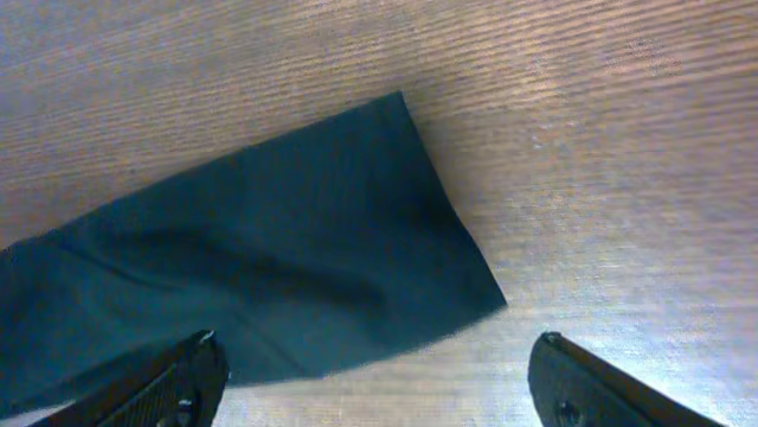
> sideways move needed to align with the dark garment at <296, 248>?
Left 3.3 centimeters
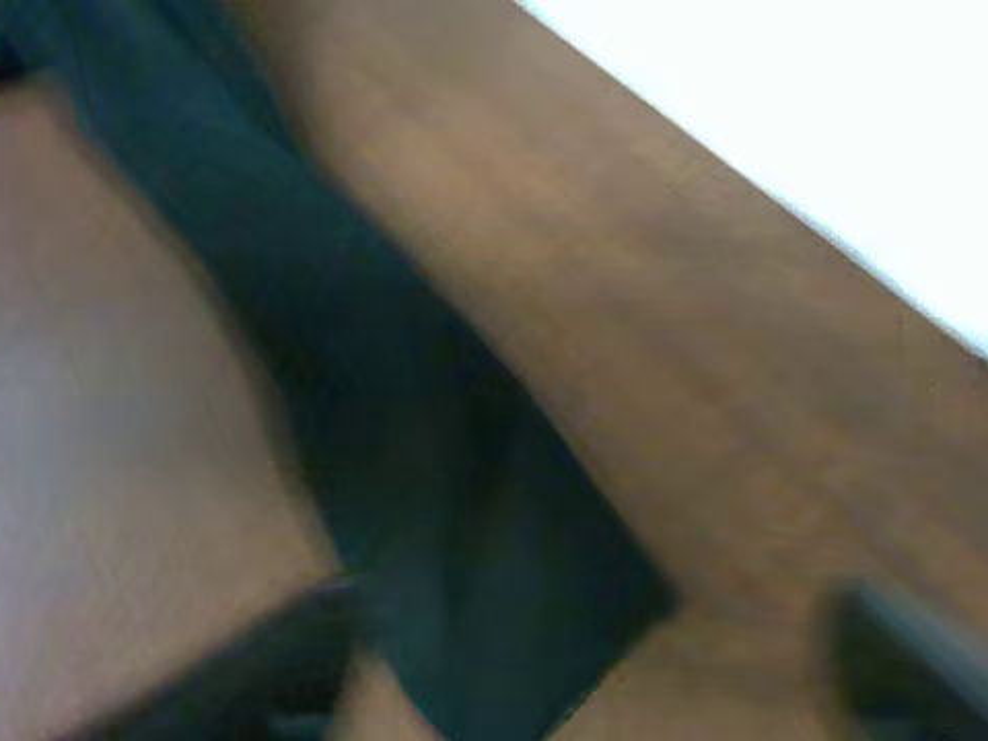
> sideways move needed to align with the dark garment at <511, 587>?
Left 2.5 centimeters
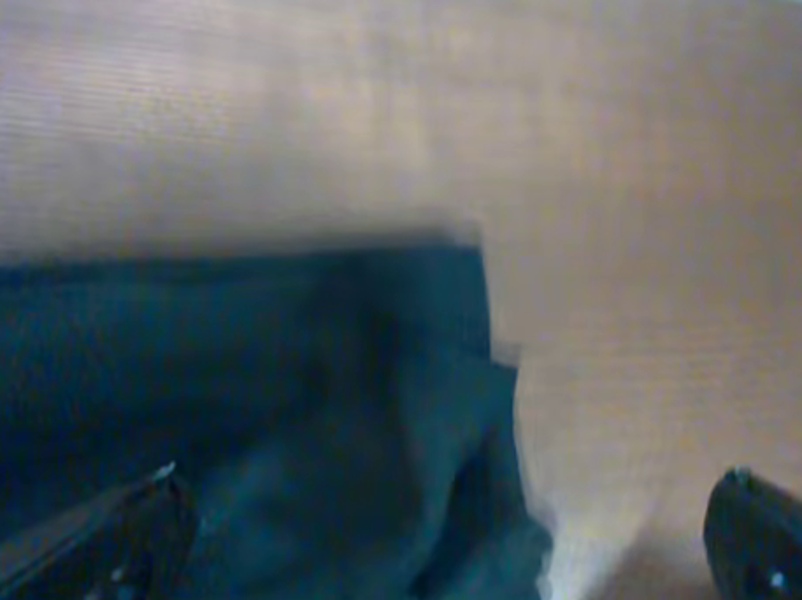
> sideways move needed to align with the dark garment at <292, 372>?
Left 5.0 centimeters
